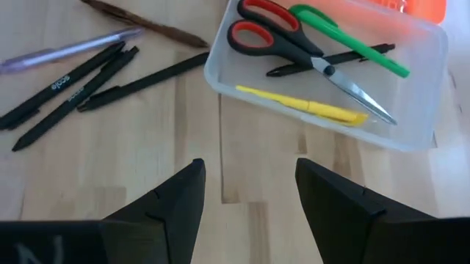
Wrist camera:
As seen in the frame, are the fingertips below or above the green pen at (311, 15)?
below
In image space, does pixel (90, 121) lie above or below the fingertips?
above
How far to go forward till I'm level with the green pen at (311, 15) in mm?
184 millimeters
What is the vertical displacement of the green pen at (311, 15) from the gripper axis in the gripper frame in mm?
up: 81 millimeters
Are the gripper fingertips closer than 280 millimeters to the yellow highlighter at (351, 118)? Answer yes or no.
yes
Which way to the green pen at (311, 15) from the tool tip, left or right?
right
